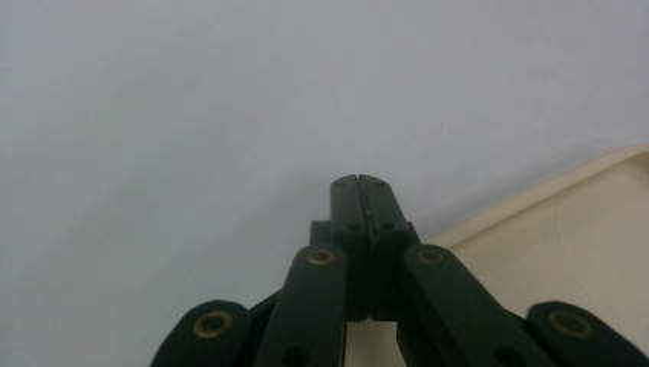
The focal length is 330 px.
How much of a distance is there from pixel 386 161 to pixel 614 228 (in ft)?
0.278

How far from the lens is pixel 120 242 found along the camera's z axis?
107 millimetres

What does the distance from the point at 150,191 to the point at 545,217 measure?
139mm

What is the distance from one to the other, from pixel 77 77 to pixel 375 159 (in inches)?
4.61

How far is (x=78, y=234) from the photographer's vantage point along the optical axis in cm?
10.7

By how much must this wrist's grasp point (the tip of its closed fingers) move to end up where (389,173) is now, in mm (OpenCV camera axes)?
(14, -11, 8)

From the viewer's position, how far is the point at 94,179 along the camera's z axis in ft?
0.370

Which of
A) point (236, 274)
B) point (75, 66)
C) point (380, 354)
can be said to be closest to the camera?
point (380, 354)

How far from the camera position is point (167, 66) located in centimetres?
12.9

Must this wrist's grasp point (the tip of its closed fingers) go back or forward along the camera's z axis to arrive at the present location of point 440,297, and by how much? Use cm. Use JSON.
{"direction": "back", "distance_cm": 5.7}

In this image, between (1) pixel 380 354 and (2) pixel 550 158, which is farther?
(2) pixel 550 158

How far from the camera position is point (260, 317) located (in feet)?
0.198

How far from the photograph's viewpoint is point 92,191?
111 mm

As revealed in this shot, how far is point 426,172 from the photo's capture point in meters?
0.122

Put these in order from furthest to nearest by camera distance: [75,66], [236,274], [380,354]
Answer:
[75,66]
[236,274]
[380,354]

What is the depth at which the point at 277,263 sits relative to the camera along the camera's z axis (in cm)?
10.8

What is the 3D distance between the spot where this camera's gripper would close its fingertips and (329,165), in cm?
1.8

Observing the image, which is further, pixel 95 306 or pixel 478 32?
pixel 478 32

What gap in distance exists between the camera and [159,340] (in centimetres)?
9.9

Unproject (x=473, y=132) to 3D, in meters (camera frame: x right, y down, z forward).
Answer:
(0.058, -0.020, 0.129)

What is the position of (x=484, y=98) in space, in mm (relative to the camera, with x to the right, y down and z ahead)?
(65, -35, 134)

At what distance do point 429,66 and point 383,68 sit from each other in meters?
0.020

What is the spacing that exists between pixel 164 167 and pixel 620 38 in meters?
0.202

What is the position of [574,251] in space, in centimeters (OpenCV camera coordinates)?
(8.7, 2.4, 11.5)

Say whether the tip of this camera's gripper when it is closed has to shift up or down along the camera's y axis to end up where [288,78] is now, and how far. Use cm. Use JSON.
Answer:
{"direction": "up", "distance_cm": 4.9}

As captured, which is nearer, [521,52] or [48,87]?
[48,87]

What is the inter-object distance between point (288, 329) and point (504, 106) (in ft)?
0.415
